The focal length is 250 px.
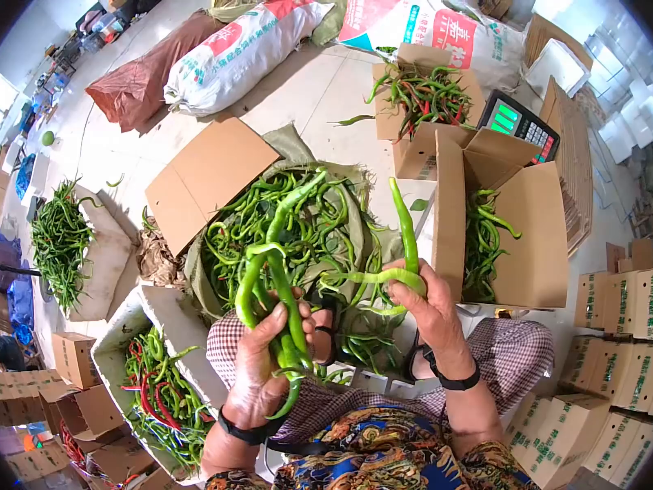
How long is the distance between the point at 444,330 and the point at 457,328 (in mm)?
21

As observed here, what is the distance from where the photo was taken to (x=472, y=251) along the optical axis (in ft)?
1.981

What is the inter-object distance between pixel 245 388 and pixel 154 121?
52.61 inches

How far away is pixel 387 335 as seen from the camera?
71.7 cm

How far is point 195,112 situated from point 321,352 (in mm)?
975

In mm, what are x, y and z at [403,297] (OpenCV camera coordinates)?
(88, 60, 274)

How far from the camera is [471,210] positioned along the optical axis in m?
0.595

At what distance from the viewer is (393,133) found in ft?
1.948

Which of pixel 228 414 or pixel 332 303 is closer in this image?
pixel 228 414

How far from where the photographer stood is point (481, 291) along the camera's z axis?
56.8 centimetres

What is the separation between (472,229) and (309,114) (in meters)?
0.727

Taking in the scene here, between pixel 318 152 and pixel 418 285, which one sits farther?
pixel 318 152

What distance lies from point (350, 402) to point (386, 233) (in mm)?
499

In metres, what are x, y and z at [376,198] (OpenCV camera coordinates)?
(0.164, -0.154, 0.811)

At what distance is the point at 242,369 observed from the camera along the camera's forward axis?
23.9 cm

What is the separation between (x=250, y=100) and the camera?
92.6cm

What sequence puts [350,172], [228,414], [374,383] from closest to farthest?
1. [228,414]
2. [374,383]
3. [350,172]

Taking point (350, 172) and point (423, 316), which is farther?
point (350, 172)

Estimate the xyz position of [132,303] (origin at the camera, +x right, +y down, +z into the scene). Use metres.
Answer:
(-0.578, 0.171, 0.563)

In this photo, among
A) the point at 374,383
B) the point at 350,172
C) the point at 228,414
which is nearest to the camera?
the point at 228,414

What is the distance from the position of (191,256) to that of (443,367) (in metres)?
0.745

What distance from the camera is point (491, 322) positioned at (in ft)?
1.600

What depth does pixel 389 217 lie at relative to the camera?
0.781m
